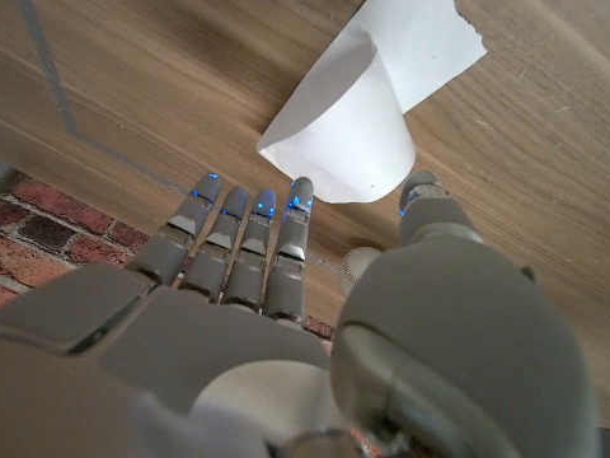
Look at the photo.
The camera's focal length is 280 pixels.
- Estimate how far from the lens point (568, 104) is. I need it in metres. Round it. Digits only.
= 0.22
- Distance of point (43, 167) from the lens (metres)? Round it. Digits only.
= 0.48
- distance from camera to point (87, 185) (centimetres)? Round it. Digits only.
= 49
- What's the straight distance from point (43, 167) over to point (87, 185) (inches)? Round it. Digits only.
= 3
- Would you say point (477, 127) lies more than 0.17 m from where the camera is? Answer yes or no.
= Yes
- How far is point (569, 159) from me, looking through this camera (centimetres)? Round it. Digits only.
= 25
